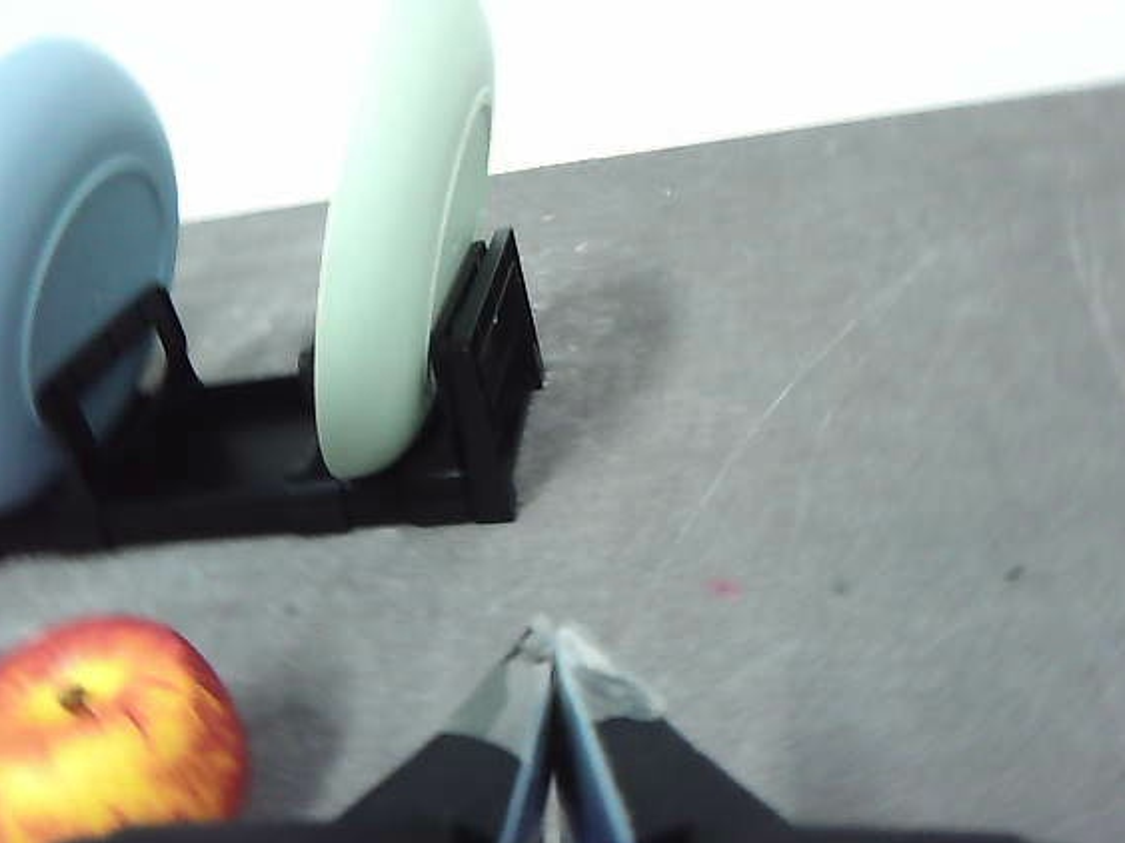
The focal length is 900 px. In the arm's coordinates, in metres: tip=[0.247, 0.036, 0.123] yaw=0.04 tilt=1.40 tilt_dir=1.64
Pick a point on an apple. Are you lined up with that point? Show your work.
Apple: pixel (94, 742)
Spot straight below the gripper: below the picture
Gap right in the picture ≈ -0.118 m
Gap up in the picture ≈ 0.050 m
Picture right, in the arm's axes = (cos(yaw), sin(yaw)) = (cos(0.04), sin(0.04)) = (0.999, 0.040)
Picture up, in the arm's axes = (-sin(yaw), cos(yaw)) = (-0.040, 0.999)
Move = gap right × picture right + gap up × picture up = -0.118 × (0.999, 0.040) + 0.050 × (-0.040, 0.999) = (-0.120, 0.045) m
New position = tip + move = (0.247, 0.036) + (-0.120, 0.045) = (0.127, 0.081) m
Length of the move = √((-0.120)² + 0.045²) = 0.128 m
Lined up (within 0.02 m)? 0.128 ≥ 0.02, so no
